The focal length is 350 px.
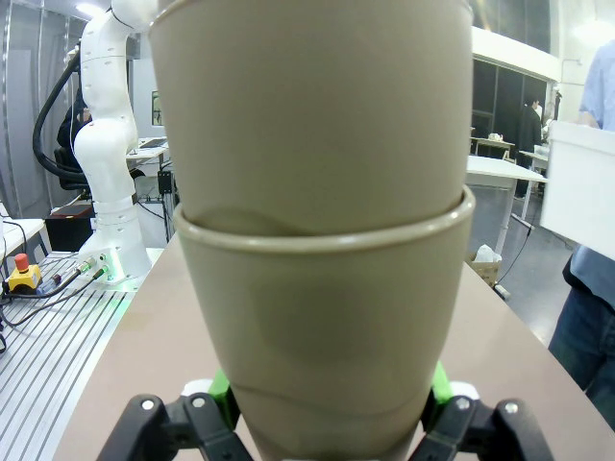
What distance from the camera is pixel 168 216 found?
2.42 meters

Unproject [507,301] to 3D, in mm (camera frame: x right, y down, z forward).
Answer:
(1454, 435, 2179)

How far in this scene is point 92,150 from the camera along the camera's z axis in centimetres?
60.0

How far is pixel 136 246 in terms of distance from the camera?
0.80 meters

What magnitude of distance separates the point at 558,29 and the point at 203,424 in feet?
24.28

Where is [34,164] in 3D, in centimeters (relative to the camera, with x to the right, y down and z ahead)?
(-332.2, -92.9, 317.2)

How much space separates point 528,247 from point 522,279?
2.931 feet

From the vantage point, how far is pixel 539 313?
2013mm

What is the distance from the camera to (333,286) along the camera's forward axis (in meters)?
0.06

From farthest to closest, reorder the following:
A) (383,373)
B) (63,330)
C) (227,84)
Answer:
(63,330) → (383,373) → (227,84)

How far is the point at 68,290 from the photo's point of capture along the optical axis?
0.71 metres

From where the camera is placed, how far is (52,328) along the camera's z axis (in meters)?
0.59

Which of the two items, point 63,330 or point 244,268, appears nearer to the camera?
point 244,268

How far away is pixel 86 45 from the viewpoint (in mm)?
559

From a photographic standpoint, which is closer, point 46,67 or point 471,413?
point 471,413

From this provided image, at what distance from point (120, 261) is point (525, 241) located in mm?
3632

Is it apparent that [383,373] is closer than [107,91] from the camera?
Yes

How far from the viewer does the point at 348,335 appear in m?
0.07

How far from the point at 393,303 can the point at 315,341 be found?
0.057 feet

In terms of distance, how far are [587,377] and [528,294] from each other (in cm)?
205.3

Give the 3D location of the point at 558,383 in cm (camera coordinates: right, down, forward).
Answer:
(32.4, 18.4, 33.2)

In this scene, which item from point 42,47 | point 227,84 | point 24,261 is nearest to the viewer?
point 227,84

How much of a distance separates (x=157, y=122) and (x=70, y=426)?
3434 millimetres
